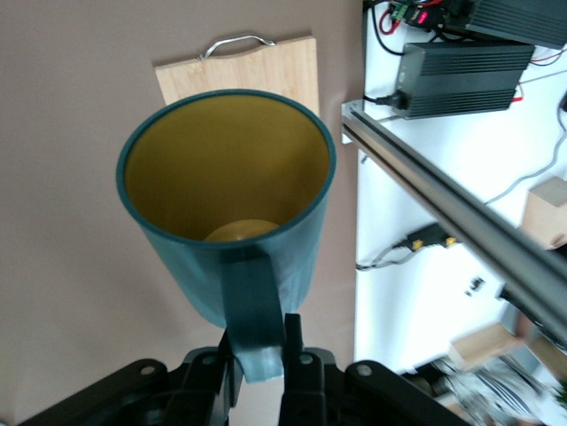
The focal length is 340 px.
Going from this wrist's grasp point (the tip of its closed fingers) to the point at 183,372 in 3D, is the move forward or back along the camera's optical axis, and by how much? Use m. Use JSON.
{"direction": "back", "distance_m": 0.048}

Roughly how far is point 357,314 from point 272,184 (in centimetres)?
94.7

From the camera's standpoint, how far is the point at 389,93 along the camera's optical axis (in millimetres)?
637

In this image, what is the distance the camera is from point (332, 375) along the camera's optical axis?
0.117 meters

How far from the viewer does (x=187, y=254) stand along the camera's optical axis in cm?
11.4

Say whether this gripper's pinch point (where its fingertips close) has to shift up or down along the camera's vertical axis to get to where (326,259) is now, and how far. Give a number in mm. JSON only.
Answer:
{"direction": "down", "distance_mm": 43}

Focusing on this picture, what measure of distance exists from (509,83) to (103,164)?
736 millimetres

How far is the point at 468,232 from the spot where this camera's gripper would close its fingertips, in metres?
0.304

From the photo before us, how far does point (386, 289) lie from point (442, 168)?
40.6 centimetres

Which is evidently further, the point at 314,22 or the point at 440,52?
the point at 440,52

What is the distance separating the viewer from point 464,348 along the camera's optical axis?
1445 mm

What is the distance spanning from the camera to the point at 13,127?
1.525ft

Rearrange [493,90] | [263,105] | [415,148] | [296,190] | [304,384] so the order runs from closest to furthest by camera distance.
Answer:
1. [304,384]
2. [263,105]
3. [296,190]
4. [493,90]
5. [415,148]

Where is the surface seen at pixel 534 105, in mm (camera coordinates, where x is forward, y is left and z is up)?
(777, -567, 255)

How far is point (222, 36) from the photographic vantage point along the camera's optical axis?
48.3cm

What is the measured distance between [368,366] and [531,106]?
0.902 meters

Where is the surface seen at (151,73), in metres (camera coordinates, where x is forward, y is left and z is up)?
(0.481, 0.189, 0.202)

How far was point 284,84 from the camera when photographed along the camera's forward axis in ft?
1.760

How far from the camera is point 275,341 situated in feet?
0.373

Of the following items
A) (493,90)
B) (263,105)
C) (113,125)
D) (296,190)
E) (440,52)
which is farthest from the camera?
(493,90)

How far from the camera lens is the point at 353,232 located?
819 millimetres

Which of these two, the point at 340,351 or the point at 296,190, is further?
the point at 340,351

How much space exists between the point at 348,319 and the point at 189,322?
1.606 feet

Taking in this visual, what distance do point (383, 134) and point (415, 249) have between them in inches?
18.96

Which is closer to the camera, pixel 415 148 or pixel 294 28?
pixel 294 28

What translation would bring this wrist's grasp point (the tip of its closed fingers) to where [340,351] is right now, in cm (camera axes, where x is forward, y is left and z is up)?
(99.9, -19.5, -39.6)

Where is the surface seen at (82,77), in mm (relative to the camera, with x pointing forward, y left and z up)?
(457, 273, 187)
